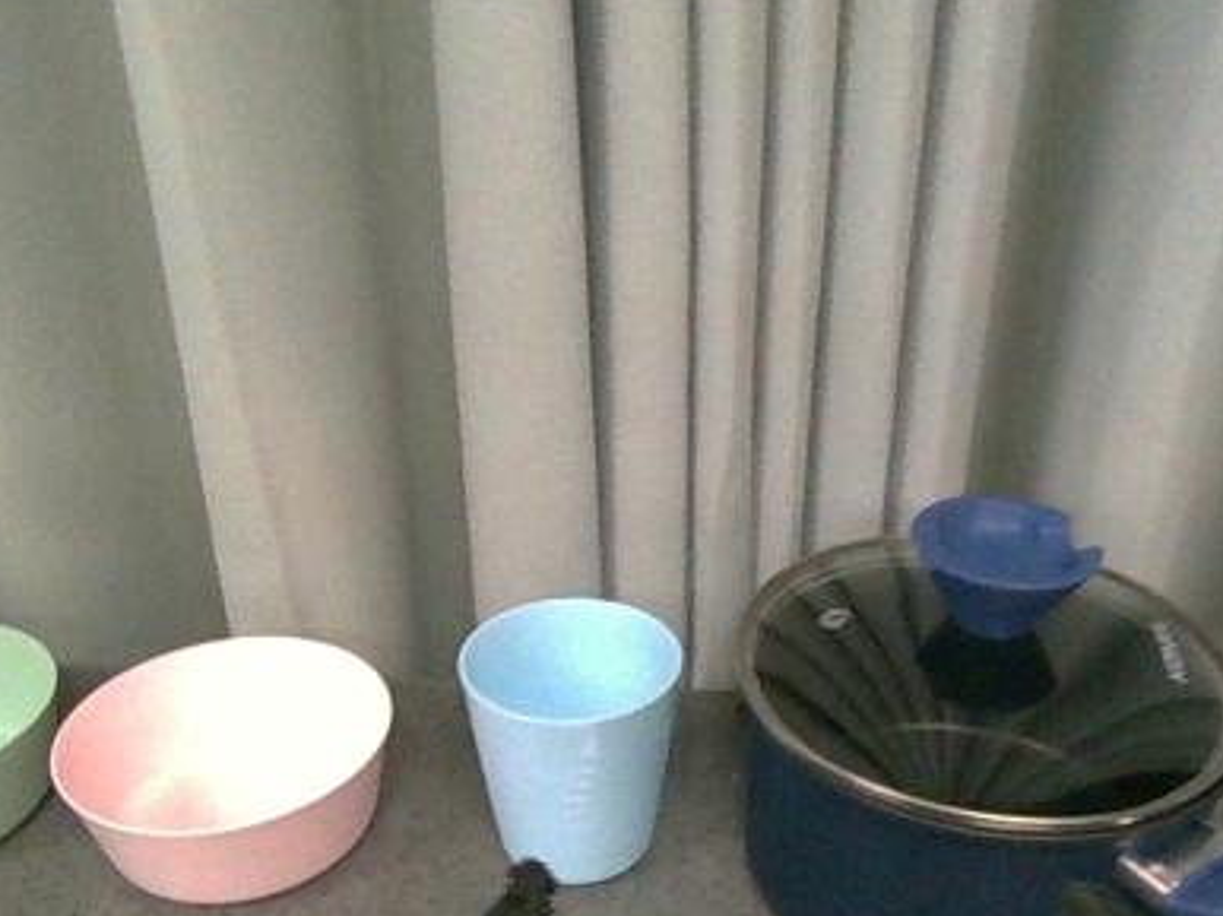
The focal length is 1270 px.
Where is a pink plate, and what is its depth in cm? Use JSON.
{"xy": [220, 771], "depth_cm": 50.4}
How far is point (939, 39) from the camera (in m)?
0.41
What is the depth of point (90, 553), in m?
0.55
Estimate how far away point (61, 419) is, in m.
0.51
